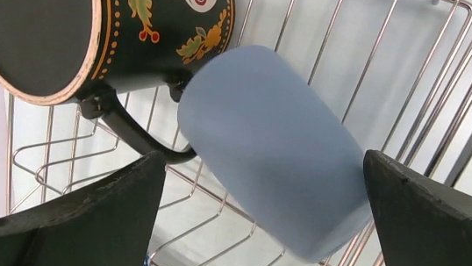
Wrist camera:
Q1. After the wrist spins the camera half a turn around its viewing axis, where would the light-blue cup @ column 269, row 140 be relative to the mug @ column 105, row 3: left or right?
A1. Left.

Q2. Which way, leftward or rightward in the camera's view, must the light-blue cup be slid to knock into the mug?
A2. Leftward.

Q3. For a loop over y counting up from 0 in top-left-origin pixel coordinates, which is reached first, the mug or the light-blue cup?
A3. The mug.

